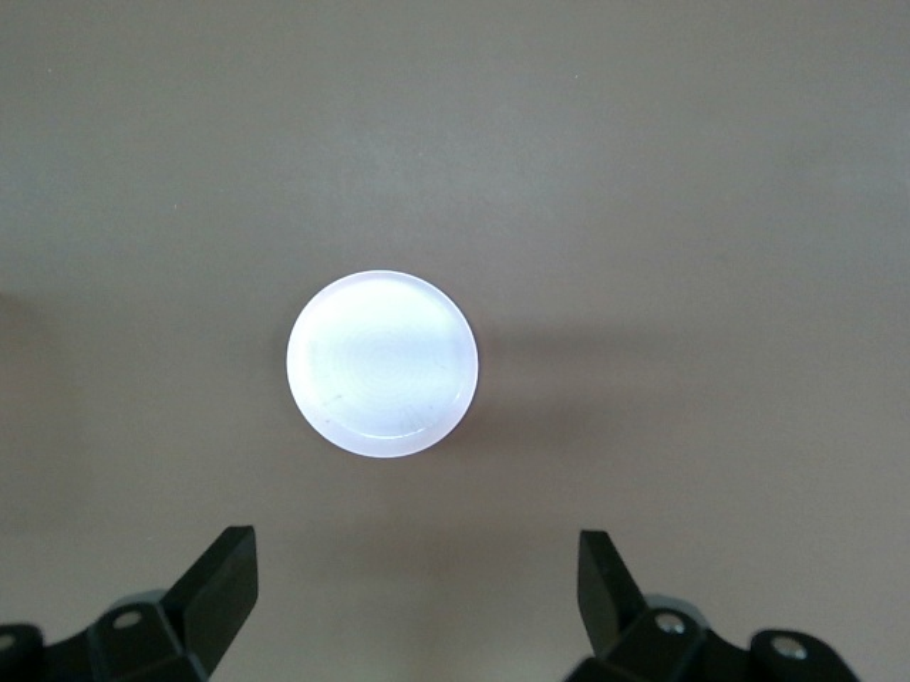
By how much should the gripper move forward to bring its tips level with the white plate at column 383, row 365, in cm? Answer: 38.6 centimeters
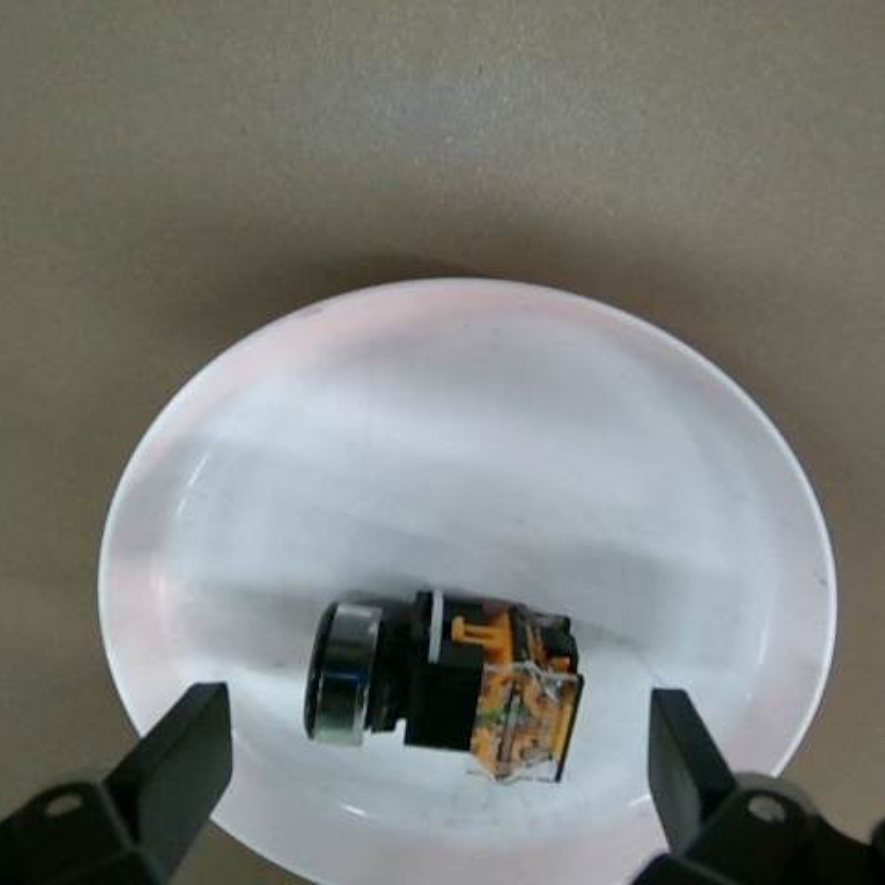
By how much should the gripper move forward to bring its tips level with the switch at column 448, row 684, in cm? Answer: 0.8 centimeters
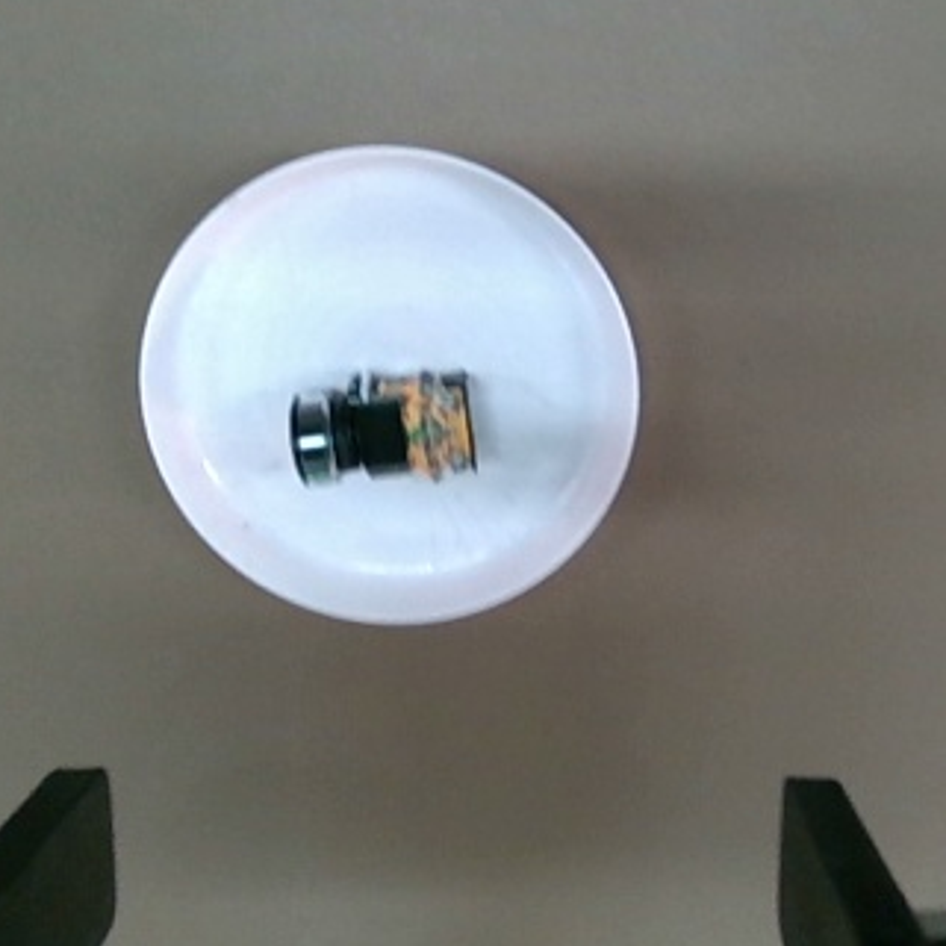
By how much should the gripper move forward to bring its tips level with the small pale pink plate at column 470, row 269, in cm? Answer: 27.4 centimeters
